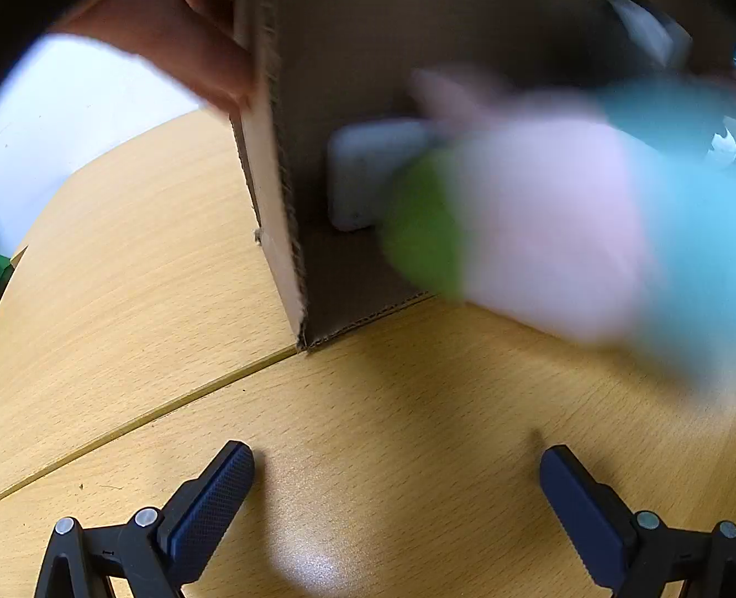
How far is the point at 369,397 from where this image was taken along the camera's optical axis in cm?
13.3

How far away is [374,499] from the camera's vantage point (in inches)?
4.21

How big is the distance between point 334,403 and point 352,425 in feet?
0.039

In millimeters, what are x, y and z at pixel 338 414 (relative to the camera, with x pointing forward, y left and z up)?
(129, 12, -46)

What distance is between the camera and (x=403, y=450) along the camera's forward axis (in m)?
0.119

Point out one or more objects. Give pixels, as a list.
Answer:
- blurred plush toy [587, 228]

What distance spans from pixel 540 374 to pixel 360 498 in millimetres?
94

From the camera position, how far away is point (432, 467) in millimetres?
114

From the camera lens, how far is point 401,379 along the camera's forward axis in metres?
0.138

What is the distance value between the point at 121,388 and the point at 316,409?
100 millimetres

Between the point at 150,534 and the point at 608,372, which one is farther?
the point at 608,372

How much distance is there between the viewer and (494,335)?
15.1 centimetres

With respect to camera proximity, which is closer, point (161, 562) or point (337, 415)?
point (161, 562)

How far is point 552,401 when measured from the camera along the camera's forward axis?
127mm

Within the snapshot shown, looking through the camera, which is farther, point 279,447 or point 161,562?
point 279,447

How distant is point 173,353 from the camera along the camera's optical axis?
14.0 cm

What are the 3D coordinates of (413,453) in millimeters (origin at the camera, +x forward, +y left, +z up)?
(118, -17, -58)

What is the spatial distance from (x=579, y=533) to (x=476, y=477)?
5.0 cm
